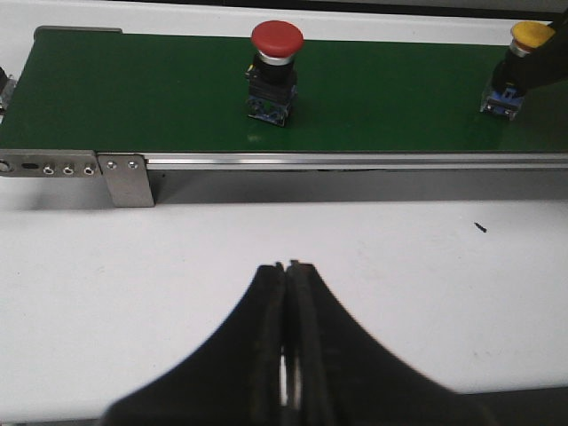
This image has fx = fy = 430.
Q1. Is the red button at (277, 39) too wide to fit in the gripper, which opens to 80 millimeters?
A1. no

Q2. in this photo, which way does the red button at (277, 39) have to slide to end up at the yellow button at (529, 33): right or left?
A2. right

